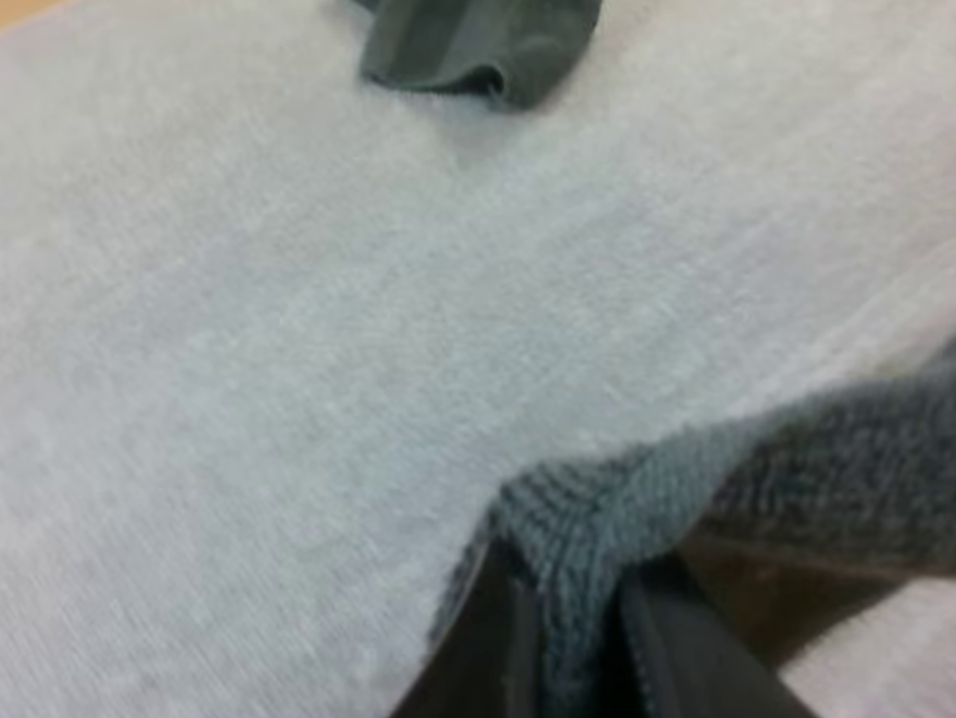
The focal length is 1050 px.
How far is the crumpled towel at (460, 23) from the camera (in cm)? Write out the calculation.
Physical size ~ 11.8 cm
Edges: (371, 23), (596, 23)
Apparent size = 596 - 371 = 225 px
Distance = focal length * physical size / apparent size = 1050 * 11.8 / 225 = 55.1 cm
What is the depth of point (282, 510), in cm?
41.5
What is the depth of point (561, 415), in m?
0.443
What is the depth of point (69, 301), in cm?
46.1
